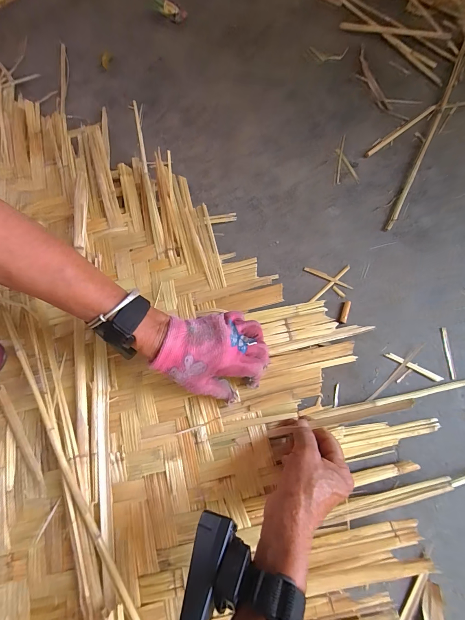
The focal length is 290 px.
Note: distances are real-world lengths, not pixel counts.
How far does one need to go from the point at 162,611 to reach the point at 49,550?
0.141 metres

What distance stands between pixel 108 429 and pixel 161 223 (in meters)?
0.289

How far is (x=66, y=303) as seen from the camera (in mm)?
271

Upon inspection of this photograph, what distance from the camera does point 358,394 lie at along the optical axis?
38.3 centimetres

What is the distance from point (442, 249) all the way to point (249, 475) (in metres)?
0.426

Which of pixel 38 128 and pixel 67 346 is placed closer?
pixel 67 346

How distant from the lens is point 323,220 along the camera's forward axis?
1.527ft

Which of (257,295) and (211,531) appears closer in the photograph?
(211,531)

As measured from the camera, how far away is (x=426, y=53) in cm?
55.5

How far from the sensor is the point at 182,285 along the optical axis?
405 millimetres

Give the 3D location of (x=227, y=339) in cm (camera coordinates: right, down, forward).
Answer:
(-0.5, 3.3, 31.8)

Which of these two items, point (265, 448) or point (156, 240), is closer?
point (265, 448)

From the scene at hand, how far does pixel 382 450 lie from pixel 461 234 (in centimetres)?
34.8

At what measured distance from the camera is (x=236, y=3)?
68.1 centimetres

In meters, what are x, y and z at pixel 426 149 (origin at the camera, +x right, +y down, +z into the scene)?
(0.328, -0.271, 0.495)

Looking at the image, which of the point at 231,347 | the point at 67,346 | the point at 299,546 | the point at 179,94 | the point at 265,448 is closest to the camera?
the point at 299,546

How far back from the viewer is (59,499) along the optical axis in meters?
0.339

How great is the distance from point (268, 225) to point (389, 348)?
0.251 metres

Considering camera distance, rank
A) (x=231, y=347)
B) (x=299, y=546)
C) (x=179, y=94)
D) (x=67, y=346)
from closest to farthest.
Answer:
(x=299, y=546) → (x=231, y=347) → (x=67, y=346) → (x=179, y=94)

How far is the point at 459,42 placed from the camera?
0.561 m

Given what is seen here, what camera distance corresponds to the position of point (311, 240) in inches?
17.96

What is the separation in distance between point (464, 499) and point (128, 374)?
0.433 metres

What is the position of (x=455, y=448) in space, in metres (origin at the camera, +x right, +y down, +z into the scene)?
(0.276, 0.171, 0.362)
